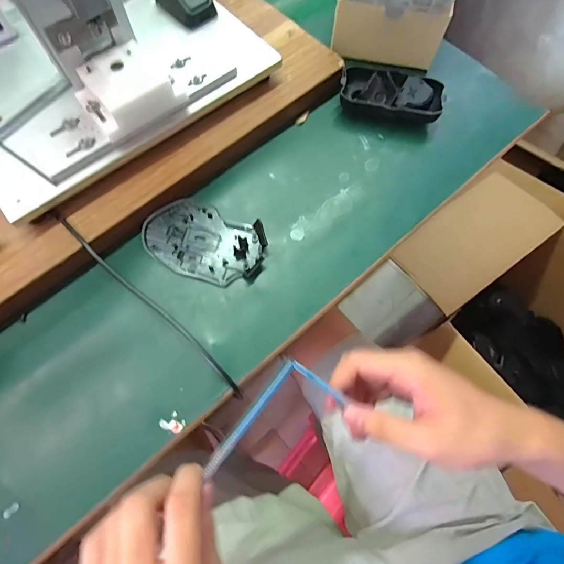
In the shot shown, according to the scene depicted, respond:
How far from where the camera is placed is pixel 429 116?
40.3 centimetres

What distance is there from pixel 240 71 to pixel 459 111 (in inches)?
10.01

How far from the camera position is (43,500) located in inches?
11.43

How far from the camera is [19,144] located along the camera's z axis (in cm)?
34.0

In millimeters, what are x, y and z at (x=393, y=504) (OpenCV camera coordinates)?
(123, 246, 409)

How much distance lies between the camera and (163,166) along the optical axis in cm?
37.3

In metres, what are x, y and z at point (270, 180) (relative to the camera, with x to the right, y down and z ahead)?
(-0.012, -0.107, 0.390)

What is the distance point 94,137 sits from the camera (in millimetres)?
333

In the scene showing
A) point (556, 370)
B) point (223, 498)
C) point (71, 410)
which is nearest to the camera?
point (71, 410)

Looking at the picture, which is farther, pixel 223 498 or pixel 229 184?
pixel 223 498

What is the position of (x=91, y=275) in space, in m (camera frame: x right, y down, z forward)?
(-0.181, -0.006, 0.352)

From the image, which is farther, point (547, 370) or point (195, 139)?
point (547, 370)

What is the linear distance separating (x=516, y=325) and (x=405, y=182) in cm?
85.4

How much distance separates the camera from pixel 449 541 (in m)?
0.380

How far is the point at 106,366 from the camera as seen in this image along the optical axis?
321 mm

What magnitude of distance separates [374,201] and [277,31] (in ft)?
0.770

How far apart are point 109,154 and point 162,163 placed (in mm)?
51

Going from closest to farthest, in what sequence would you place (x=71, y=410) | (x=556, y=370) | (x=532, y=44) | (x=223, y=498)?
(x=71, y=410) < (x=223, y=498) < (x=532, y=44) < (x=556, y=370)

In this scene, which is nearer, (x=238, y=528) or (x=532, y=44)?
(x=238, y=528)

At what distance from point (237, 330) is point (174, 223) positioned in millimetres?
125

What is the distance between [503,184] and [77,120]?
834 millimetres

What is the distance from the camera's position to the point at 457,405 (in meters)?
0.258

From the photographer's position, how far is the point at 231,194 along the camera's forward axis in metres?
0.381
